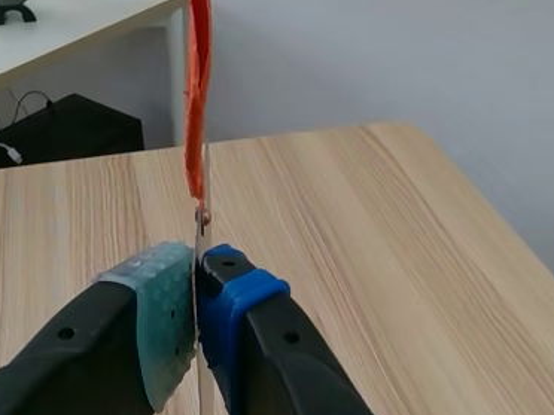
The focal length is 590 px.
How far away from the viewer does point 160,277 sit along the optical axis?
107 mm

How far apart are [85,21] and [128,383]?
1129 mm

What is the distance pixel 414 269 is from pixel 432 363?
4.71 inches

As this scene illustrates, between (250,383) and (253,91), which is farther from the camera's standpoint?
(253,91)

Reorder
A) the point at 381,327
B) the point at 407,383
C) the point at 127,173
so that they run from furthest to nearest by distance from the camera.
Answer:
the point at 127,173 → the point at 381,327 → the point at 407,383

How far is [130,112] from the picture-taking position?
5.044ft

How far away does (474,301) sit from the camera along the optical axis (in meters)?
0.57

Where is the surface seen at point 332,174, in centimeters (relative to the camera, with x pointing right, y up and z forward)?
(6.8, 3.9, 73.2)

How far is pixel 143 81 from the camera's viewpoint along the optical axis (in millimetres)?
1450

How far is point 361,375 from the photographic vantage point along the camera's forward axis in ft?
1.63

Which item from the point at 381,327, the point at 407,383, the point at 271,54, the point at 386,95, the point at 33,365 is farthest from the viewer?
the point at 271,54

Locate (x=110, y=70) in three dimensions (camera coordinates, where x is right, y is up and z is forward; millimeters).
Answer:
(-422, 347, 1493)

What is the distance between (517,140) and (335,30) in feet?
1.23

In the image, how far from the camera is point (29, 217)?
641 millimetres

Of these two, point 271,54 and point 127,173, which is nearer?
point 127,173

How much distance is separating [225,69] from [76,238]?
770 mm

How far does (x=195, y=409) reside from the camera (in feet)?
1.51

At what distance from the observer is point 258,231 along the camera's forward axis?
64.1 cm

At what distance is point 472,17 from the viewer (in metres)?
0.94

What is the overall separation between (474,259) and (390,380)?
0.19 m

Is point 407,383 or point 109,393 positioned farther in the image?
point 407,383

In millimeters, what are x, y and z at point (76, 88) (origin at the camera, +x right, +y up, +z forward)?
(-550, 325, 1602)

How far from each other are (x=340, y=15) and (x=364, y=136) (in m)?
0.36
